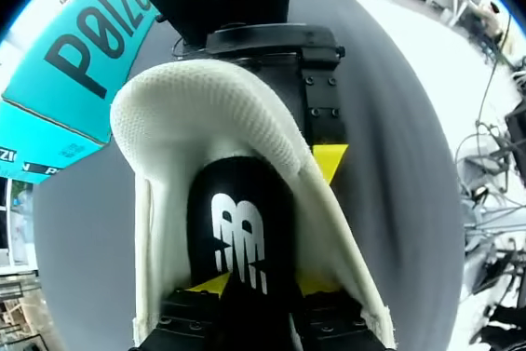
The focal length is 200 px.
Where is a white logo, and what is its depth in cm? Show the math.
Position in the image: (237, 223)
Edges: (222, 241), (262, 239)
Size in the image = sqrt((262 - 222)^2 + (241 - 239)^2) = 40 px
Physical size: about 2.3 cm
Distance from the camera = focal length * physical size / size in the image = 200 * 2.3 / 40 = 11.5 cm
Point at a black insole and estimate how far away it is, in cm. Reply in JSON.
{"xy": [241, 205], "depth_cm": 10.6}
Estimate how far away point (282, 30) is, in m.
0.08
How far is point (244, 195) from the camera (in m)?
0.10
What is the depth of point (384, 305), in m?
0.12
